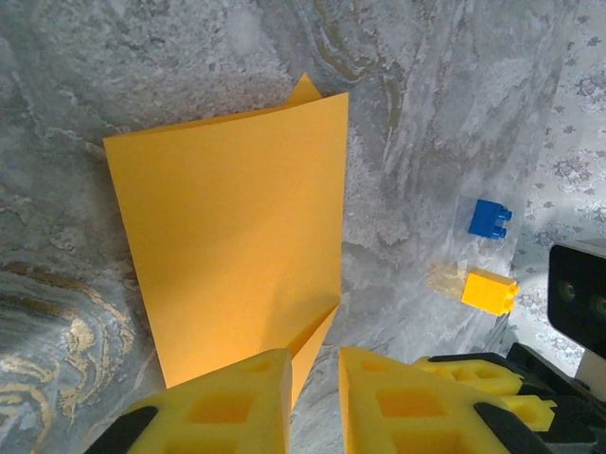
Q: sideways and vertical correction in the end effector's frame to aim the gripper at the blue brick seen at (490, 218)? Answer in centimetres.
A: It's 15 centimetres right and 6 centimetres down in the gripper's frame.
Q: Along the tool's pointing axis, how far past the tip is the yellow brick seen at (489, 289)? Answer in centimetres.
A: Something like 23 centimetres.
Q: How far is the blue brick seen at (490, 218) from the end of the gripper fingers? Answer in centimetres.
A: Approximately 28 centimetres.
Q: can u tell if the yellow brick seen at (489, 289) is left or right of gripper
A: right
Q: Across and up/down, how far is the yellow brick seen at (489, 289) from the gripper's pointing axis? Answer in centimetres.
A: Go 17 centimetres right and 14 centimetres down.
